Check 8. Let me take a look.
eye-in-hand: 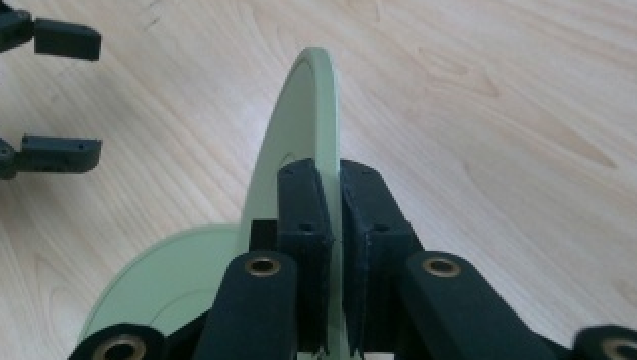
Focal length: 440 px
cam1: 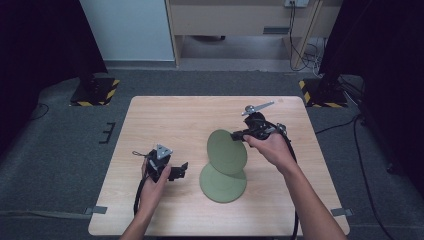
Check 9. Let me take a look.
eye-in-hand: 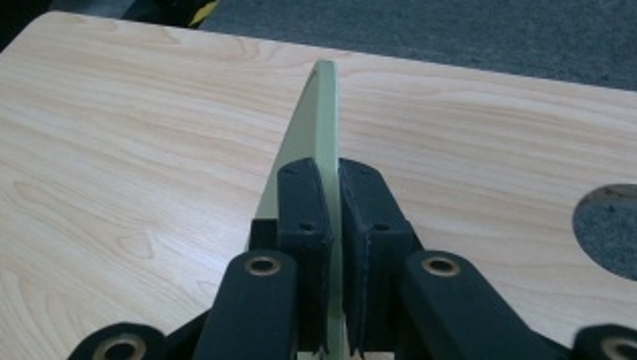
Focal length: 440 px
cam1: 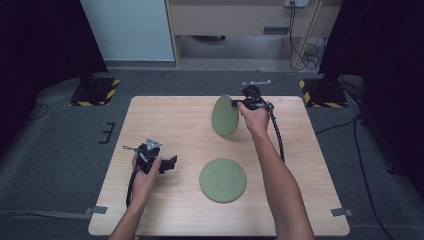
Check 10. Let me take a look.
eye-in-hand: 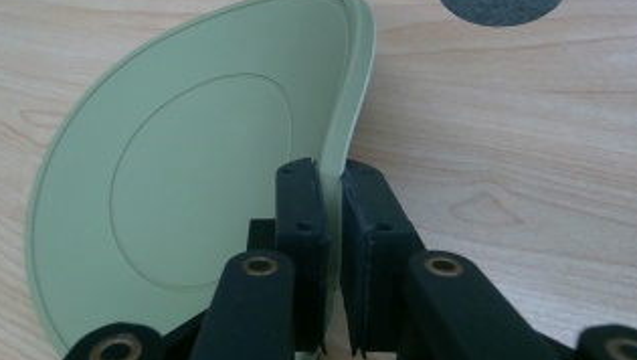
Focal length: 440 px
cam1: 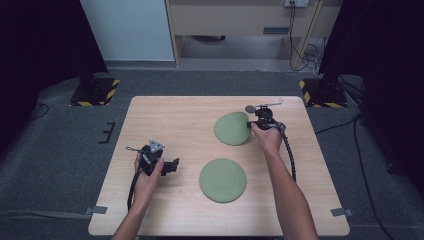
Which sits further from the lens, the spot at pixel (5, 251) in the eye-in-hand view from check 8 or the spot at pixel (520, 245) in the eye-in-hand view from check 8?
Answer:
spot at pixel (5, 251) in the eye-in-hand view from check 8
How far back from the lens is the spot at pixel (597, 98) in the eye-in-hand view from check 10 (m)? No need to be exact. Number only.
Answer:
0.15
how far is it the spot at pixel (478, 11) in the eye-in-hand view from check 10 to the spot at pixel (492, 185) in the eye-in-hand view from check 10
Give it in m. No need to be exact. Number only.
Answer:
0.08
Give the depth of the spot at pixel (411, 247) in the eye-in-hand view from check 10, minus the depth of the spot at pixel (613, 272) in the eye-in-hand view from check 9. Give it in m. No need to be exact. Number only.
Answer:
-0.14
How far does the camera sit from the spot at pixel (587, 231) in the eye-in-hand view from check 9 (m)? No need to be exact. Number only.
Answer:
0.23
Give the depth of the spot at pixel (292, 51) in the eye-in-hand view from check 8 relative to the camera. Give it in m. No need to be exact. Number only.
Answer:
0.32
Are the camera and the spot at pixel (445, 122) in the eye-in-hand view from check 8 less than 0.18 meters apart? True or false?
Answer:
False.
